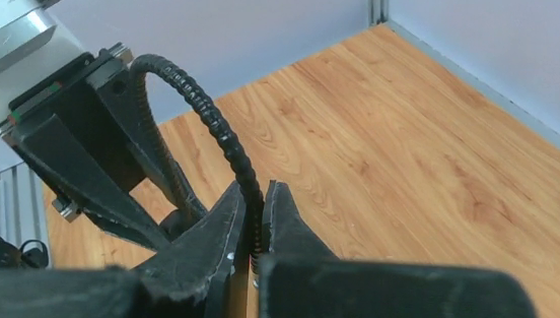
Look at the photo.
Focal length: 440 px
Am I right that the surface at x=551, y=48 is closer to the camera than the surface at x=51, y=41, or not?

no

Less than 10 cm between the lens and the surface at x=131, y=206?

no

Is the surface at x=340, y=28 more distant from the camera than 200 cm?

no

